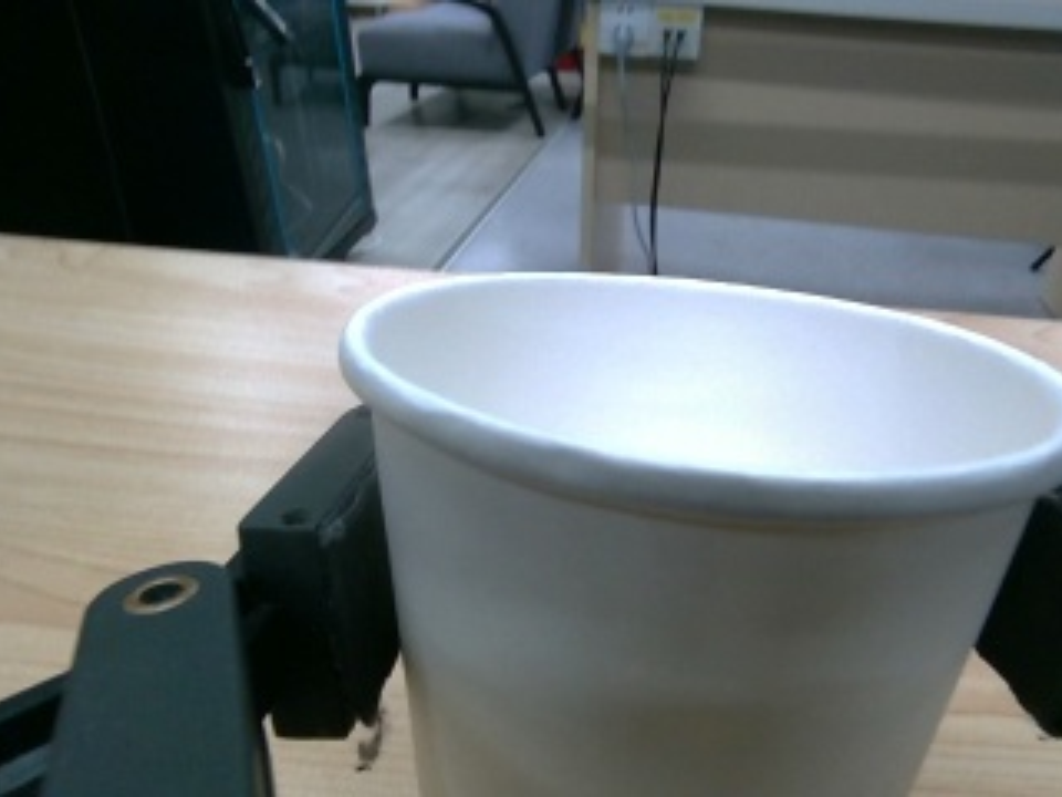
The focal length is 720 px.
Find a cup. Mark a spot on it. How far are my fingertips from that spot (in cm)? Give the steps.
Where the fingertips would meet: pixel (672, 440), depth ≈ 11.2 cm
Cup: pixel (648, 562), depth ≈ 5.4 cm
Ahead = object depth − fingertip depth = 5.4 − 11.2 = -5.8 cm
Right of the fingertips ≈ -0.6 cm
Down from the fingertips ≈ 0.6 cm
Distance = √(ahead² + right² + down²) = √((-5.8)² + (-0.6)² + 0.6²) = 5.9 cm
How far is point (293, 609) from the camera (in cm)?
6.9
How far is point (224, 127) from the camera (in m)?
1.22
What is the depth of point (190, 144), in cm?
119.6
